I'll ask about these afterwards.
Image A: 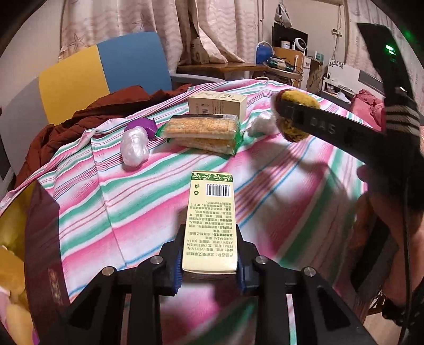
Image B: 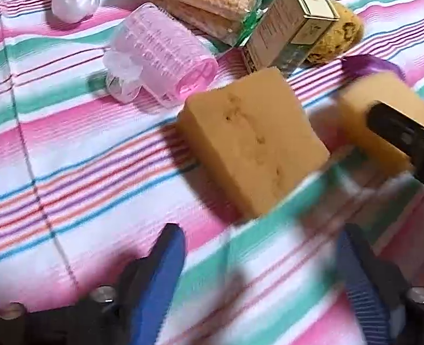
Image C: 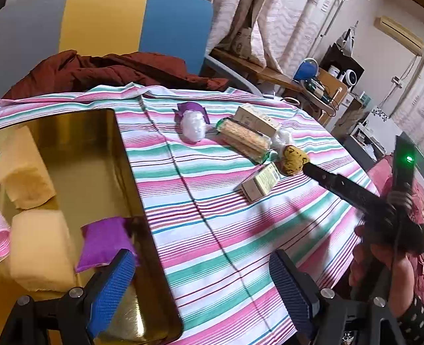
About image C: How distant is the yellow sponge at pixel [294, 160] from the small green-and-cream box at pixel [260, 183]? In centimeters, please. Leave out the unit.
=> 14
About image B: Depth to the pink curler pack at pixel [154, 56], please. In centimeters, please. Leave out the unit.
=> 19
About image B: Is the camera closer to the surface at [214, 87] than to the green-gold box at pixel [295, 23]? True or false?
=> false
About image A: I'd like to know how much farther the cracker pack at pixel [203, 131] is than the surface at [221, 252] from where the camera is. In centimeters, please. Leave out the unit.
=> 11
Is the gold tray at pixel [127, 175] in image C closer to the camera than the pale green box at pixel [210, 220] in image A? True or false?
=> false
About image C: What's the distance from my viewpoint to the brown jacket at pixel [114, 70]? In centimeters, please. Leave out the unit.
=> 47
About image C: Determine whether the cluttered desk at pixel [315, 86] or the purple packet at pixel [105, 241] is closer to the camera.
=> purple packet
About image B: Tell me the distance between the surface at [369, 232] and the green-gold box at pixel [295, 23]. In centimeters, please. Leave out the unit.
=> 14
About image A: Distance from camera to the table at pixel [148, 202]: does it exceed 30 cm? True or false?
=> false
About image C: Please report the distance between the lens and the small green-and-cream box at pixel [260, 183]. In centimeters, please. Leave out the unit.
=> 27
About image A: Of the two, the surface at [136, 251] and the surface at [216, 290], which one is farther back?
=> surface at [136, 251]
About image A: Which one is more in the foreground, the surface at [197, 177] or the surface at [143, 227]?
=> surface at [197, 177]
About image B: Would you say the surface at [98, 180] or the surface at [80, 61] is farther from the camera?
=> surface at [80, 61]
